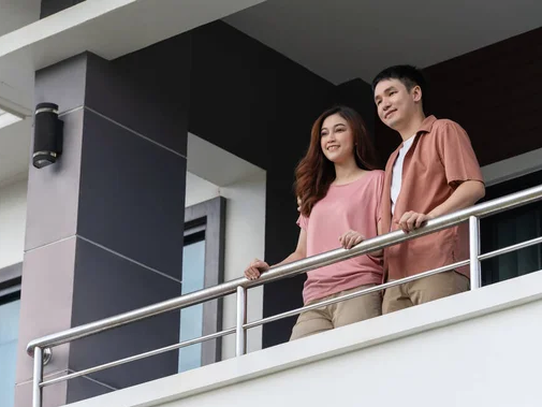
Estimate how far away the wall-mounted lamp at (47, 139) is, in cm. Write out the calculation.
Endpoints: (47, 102), (43, 167)
Physical span ≈ 36.3 cm
Span in pixels = √((47 − 43)² + (167 − 102)²) = 65 px
Focal length ≈ 2610 px
Depth = focal length × physical span ÷ span in pixels = 2610 × 36.3 ÷ 65 = 1457.6 cm
